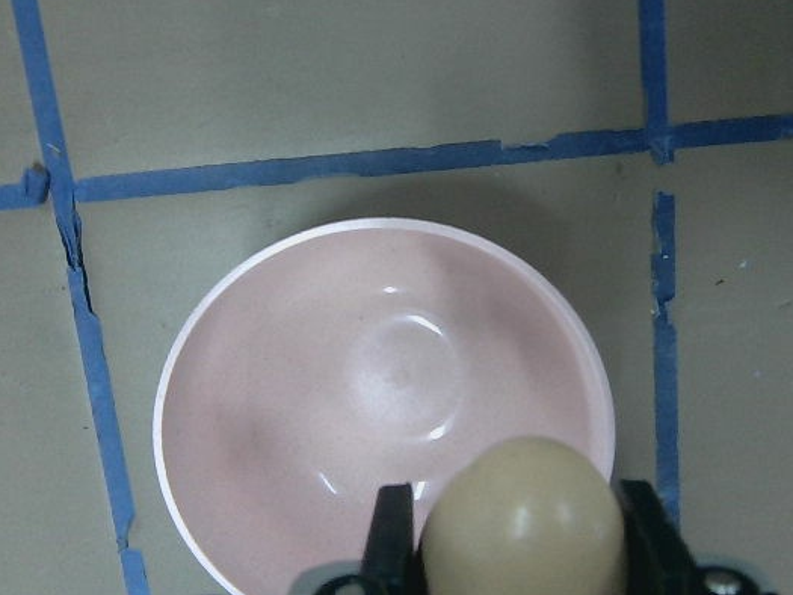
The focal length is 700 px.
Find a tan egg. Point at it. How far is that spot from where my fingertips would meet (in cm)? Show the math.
Where the fingertips would meet: pixel (513, 527), depth ≈ 16.0 cm
Tan egg: pixel (523, 548), depth ≈ 12.9 cm
Ahead = object depth - fingertip depth = 12.9 - 16.0 = -3.1 cm
Right of the fingertips ≈ -0.1 cm
Down from the fingertips ≈ -0.7 cm
Total distance = √(ahead² + right² + down²) = √((-3.1)² + (-0.1)² + (-0.7)²) = 3.2 cm
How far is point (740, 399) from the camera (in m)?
0.297
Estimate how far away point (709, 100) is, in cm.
27.3
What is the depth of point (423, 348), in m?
0.282
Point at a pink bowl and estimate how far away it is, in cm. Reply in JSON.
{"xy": [369, 352], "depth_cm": 28.2}
